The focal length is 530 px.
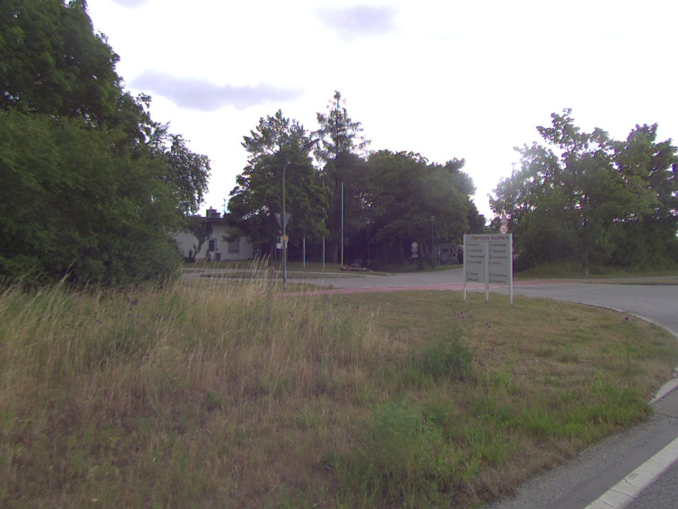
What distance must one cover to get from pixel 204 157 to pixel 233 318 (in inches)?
626

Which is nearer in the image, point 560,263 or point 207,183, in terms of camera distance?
point 207,183

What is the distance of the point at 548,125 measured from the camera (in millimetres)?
33850

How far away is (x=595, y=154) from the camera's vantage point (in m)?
32.1

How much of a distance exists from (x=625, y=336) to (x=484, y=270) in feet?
19.5

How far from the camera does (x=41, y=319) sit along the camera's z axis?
275 inches

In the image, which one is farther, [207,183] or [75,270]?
[207,183]

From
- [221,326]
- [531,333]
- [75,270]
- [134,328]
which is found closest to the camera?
[134,328]

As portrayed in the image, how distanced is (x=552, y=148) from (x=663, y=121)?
32.6 ft

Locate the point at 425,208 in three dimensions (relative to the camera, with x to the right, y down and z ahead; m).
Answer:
(8.68, -4.46, 53.65)

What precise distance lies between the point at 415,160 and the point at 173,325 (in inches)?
2059

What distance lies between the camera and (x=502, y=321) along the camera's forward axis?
31.2 ft

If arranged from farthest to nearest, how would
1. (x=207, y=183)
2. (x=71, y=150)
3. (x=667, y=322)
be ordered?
(x=207, y=183) → (x=71, y=150) → (x=667, y=322)

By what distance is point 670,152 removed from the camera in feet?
118

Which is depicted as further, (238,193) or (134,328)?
(238,193)

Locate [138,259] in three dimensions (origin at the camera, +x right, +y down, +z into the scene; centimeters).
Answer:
(-474, 10, 1221)

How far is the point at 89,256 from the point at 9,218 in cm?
167

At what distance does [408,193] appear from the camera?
57081 mm

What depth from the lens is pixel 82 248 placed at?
1177cm

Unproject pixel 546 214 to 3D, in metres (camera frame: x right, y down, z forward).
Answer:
(12.49, -2.35, 32.32)

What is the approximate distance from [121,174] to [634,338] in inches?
416

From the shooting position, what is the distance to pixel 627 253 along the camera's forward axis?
3568cm

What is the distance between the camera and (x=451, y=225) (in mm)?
56571
